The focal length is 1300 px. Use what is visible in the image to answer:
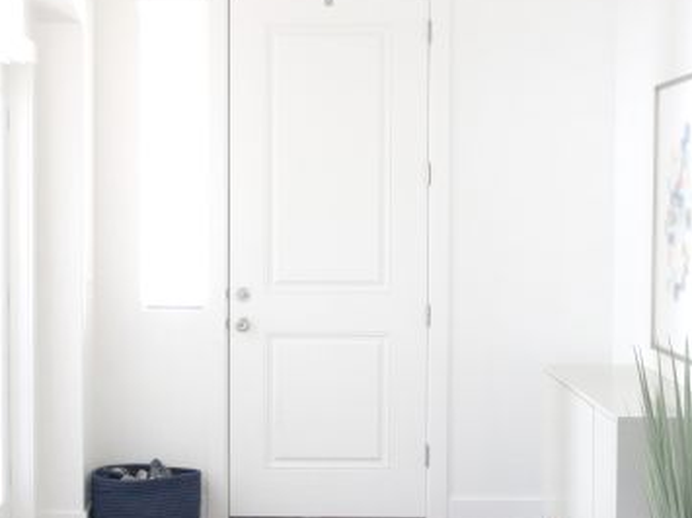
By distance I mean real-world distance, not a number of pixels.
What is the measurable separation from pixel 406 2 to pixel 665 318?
67.6 inches

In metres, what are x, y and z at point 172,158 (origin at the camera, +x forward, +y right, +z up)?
(5.43, -0.73, 0.42)

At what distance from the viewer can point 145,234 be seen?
17.8 feet

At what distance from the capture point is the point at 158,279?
544cm

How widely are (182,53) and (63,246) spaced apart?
3.22 feet

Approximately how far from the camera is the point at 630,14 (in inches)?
206

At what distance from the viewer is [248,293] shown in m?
5.43

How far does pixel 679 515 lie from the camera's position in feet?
11.9

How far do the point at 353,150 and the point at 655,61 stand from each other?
127 cm

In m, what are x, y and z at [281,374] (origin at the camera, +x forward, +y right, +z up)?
(5.46, -0.27, -0.49)

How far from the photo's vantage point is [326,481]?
547 cm

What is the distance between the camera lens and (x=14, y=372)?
4.91 metres

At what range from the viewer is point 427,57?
17.8 ft

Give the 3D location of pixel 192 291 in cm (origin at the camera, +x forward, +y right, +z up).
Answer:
(545, -65, -14)

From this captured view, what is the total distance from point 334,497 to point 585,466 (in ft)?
4.93

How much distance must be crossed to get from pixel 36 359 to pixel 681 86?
2.57 metres

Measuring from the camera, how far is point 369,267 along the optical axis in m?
5.45

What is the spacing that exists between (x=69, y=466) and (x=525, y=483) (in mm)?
1900
